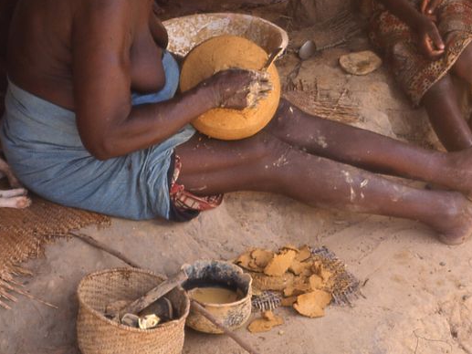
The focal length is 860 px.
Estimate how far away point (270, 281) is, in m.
2.893
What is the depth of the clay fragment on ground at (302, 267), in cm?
296.5
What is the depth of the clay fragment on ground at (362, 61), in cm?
389.8
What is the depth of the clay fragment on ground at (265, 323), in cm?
273.6
